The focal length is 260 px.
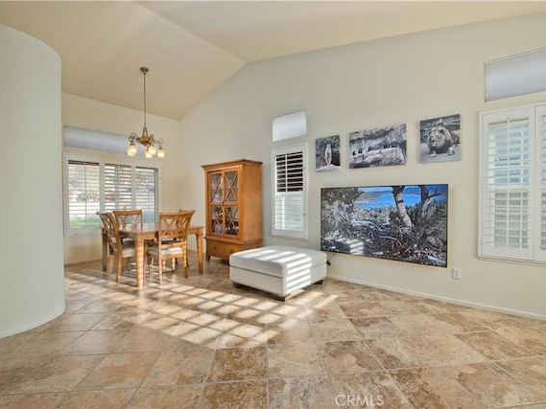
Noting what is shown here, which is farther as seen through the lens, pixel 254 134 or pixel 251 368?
pixel 254 134

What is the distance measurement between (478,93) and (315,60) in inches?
89.0

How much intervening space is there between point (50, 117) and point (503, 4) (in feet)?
15.0

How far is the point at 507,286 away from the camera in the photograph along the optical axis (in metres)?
2.63

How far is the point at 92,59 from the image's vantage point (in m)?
4.31

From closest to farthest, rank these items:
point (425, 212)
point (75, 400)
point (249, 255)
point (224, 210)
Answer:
point (75, 400) → point (425, 212) → point (249, 255) → point (224, 210)

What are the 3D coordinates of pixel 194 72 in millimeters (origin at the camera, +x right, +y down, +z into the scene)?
(-1462, -2486, 5040)

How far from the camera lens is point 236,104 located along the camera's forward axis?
5.30 metres

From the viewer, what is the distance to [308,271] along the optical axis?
3408 millimetres

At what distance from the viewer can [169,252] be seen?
157 inches

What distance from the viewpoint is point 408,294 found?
322 cm

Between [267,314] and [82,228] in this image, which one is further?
[82,228]

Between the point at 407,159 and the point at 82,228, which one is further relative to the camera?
the point at 82,228

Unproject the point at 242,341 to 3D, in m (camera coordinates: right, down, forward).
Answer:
(-0.25, 1.16, 2.26)

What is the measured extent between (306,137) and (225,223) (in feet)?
6.85

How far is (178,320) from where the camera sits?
2.69 m

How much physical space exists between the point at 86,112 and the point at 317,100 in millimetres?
4369

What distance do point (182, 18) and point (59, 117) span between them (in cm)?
202

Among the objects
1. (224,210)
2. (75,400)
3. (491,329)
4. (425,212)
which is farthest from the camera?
(224,210)

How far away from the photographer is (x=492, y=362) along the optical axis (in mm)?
1864

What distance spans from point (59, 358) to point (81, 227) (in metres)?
3.70

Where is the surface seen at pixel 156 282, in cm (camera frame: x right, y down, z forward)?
(-168, 113, 394)

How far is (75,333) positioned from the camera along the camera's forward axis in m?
2.49
